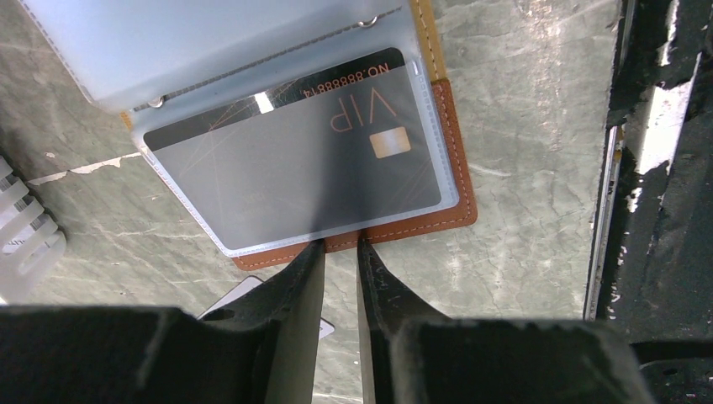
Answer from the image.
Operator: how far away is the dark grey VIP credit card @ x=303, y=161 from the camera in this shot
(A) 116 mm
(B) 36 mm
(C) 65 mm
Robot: A
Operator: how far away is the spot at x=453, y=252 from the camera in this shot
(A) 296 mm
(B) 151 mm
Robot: B
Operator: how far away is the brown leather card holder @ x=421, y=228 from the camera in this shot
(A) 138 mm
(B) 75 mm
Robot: A
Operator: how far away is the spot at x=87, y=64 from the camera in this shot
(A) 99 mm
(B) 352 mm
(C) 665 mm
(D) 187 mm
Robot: A
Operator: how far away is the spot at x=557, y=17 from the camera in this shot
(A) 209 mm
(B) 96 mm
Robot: B
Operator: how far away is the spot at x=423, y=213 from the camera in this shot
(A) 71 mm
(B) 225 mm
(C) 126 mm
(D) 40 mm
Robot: C
